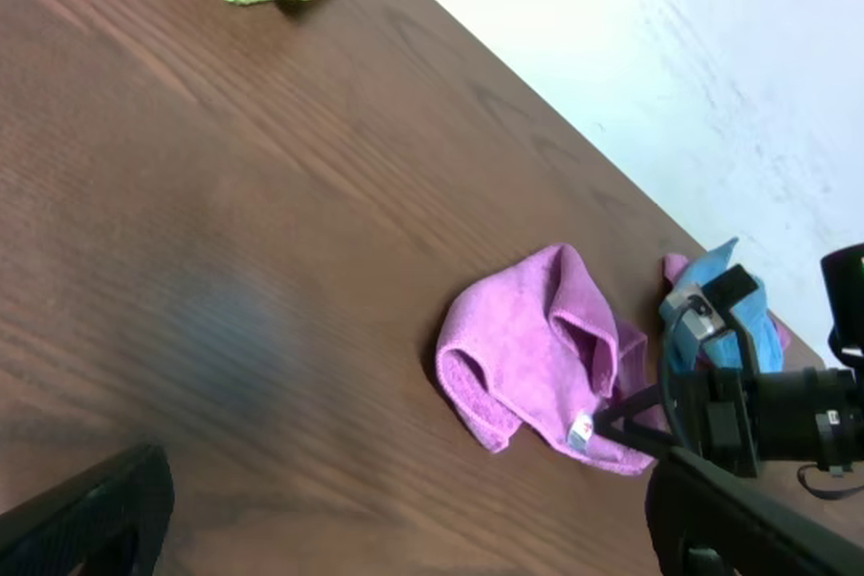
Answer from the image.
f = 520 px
> Relative to the hand, does the cloth at pixel (541, 358) fall on the left or right? Format: JSON
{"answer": "right"}
> Along the line the hand is pointing, how far ahead of the fingertips does the cloth at pixel (541, 358) lie (centimeters)? Format: JSON
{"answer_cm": 24.2}
